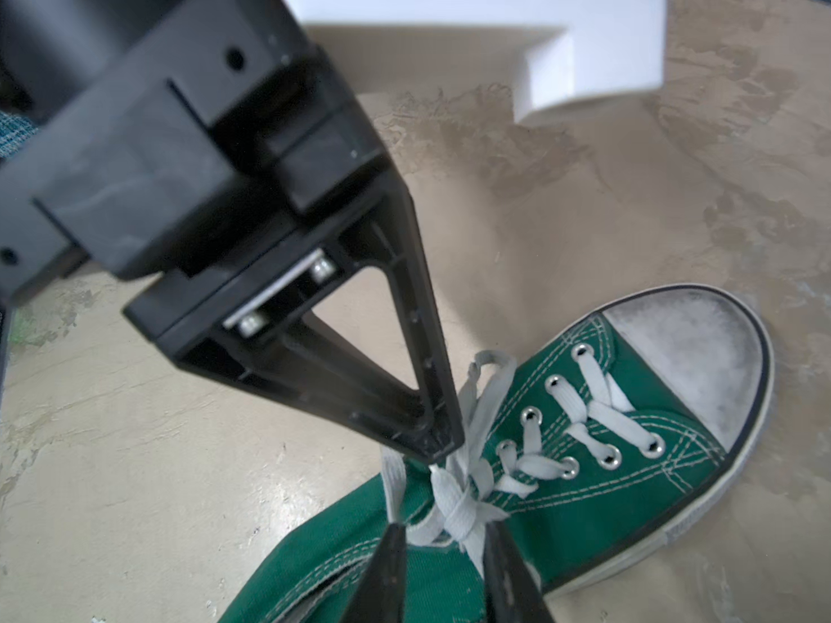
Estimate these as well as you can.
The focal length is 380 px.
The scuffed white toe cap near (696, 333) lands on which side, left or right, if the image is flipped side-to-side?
left
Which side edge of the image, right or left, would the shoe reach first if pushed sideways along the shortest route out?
right
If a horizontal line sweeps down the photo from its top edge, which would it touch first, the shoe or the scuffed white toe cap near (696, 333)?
the scuffed white toe cap
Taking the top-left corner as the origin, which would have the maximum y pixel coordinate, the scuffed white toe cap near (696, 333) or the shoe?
the shoe
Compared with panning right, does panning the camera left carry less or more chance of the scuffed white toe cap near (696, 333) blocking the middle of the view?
less
